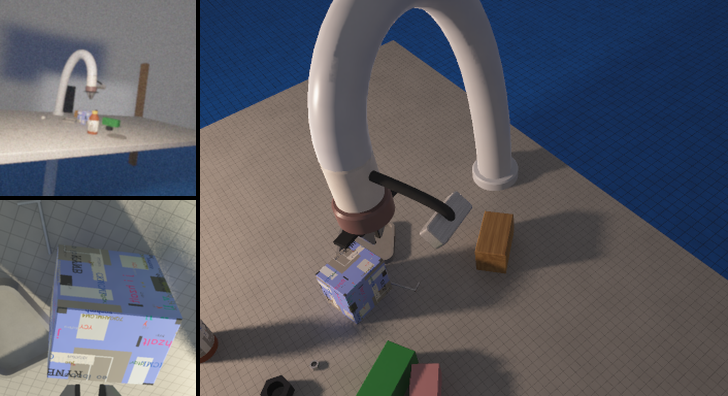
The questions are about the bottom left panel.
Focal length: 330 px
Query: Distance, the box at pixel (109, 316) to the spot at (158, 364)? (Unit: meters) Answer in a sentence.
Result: The segment joining the box at pixel (109, 316) and the spot at (158, 364) has a length of 0.060 m.
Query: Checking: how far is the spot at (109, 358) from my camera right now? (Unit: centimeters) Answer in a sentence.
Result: The depth of the spot at (109, 358) is 23.9 cm.
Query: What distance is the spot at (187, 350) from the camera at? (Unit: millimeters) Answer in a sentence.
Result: The spot at (187, 350) appears at a camera distance of 364 mm.
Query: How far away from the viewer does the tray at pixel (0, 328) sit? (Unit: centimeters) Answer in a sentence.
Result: The z-distance from the camera to the tray at pixel (0, 328) is 32.0 cm.
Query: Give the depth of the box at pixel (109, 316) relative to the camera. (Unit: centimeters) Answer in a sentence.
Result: Relative to the camera, the box at pixel (109, 316) sits at a depth of 21.5 cm.
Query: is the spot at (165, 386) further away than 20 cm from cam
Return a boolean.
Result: True
